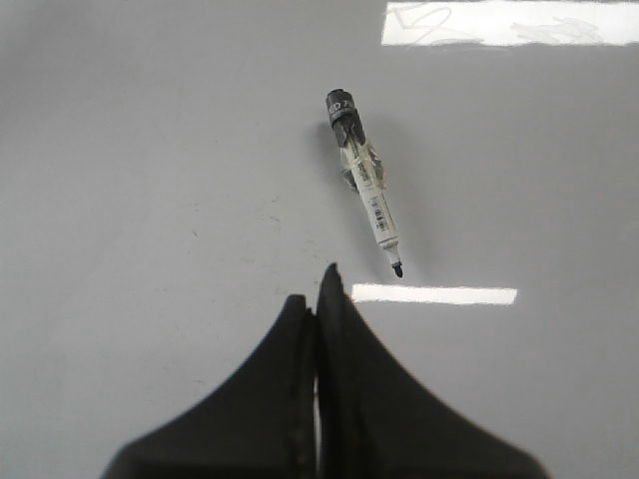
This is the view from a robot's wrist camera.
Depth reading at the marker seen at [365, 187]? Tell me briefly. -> 334 millimeters.
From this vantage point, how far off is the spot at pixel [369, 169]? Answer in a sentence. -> The depth is 336 millimeters.
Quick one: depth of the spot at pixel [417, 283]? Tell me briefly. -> 342 millimeters or so.
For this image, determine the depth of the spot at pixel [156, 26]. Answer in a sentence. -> Its depth is about 380 millimeters.
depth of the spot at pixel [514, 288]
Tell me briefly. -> Estimated at 343 millimeters.
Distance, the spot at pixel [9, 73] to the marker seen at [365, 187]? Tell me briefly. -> approx 281 millimeters
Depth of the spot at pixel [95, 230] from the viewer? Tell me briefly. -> Maybe 347 millimeters.
